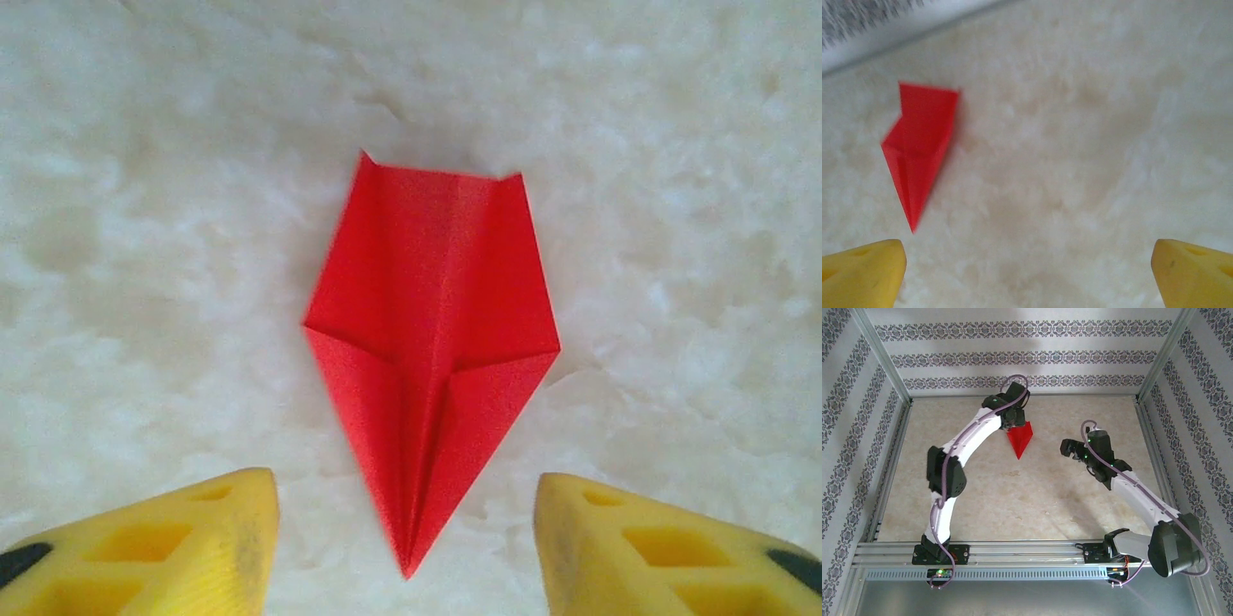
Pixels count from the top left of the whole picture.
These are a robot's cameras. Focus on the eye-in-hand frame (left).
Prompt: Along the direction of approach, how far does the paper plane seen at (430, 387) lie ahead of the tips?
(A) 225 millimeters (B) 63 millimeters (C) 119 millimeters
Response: (C) 119 millimeters

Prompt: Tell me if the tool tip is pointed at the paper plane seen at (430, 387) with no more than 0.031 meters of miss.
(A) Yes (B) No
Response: (B) No

